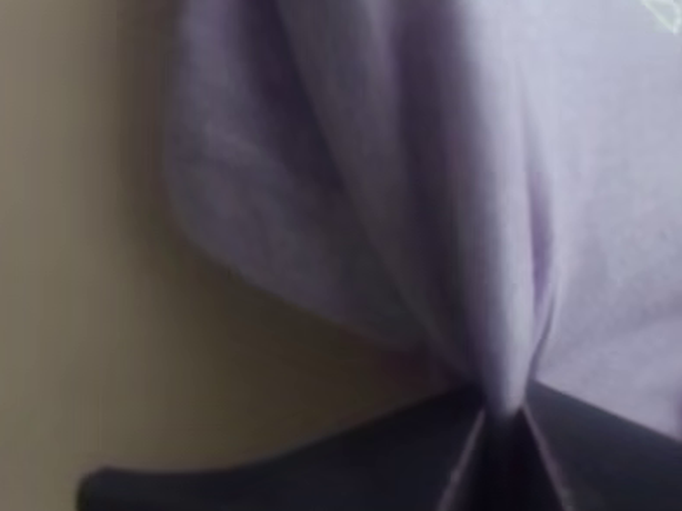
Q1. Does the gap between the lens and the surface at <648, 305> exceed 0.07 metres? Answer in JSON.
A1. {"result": true}

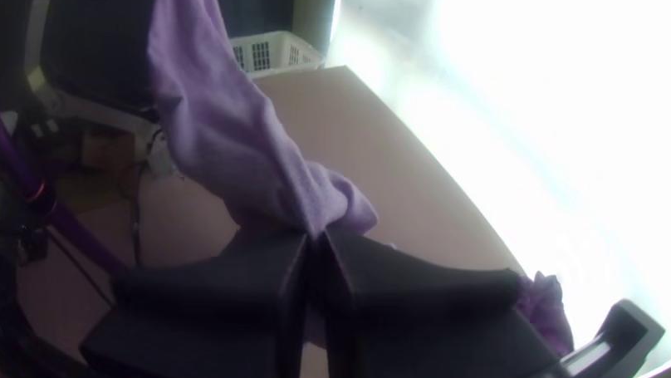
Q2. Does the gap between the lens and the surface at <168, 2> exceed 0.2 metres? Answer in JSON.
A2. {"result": false}

